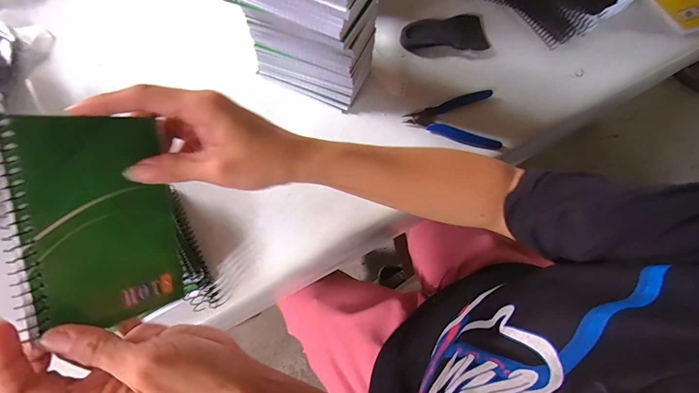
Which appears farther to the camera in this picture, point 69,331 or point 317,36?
point 317,36

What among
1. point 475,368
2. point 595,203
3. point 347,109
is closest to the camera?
point 595,203

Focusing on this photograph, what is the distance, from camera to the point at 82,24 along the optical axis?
471mm

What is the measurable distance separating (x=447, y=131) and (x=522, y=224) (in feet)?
0.575

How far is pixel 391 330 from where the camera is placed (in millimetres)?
472

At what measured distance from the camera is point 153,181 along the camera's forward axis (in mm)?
225

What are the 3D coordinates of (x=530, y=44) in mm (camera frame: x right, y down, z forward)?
(255, -214, 481)

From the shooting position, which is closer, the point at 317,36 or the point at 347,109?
the point at 317,36

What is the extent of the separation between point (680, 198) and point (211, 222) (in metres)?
0.398

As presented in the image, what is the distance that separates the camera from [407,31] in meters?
0.464

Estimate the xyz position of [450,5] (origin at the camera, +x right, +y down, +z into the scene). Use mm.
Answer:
(151, -286, 509)

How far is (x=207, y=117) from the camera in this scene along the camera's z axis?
21.8 centimetres

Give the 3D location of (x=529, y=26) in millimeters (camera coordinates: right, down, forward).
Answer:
(260, -246, 493)

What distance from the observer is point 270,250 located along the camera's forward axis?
37.5cm

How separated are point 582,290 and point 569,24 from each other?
0.417 meters

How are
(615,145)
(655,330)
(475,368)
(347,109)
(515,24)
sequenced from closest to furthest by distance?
(655,330) → (475,368) → (347,109) → (515,24) → (615,145)

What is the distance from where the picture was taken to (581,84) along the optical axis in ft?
1.537

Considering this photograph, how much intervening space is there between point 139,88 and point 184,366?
167mm

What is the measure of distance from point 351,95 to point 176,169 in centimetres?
25.2

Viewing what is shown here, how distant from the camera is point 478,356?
0.279 meters

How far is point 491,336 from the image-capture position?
11.53 inches

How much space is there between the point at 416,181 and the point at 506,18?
0.372 metres

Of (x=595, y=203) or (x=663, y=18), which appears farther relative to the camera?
(x=663, y=18)
